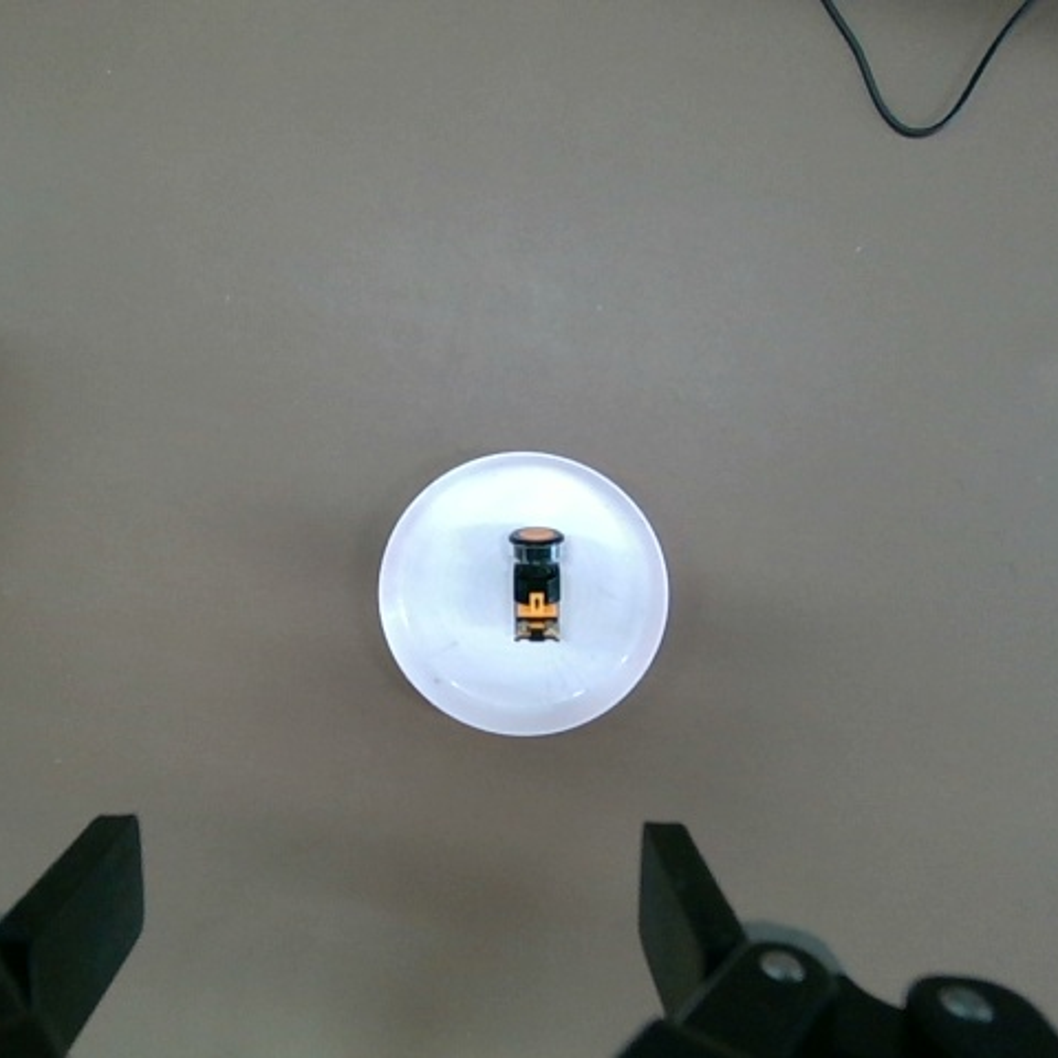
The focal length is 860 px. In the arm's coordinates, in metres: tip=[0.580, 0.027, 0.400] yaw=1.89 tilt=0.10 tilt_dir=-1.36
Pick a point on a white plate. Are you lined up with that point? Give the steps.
White plate: at (446, 563)
Spot straight below the gripper: (491, 558)
Error right in the picture ≈ -0.029 m
Error up in the picture ≈ -0.003 m
Picture right, in the arm's axes = (cos(yaw), sin(yaw)) = (cos(1.89), sin(1.89)) = (-0.314, 0.949)
Picture up, in the arm's axes = (-sin(yaw), cos(yaw)) = (-0.949, -0.314)
Move = error right × picture right + error up × picture up = -0.029 × (-0.314, 0.949) + (-0.003) × (-0.949, -0.314) = (0.012, -0.027) m
Goal = tip + move = (0.580, 0.027) + (0.012, -0.027) = (0.592, 0.000) m
Distance to move = √(0.012² + (-0.027)²) = 0.030 m
Lined up (within 0.02 m)? 0.030 ≥ 0.02, so no
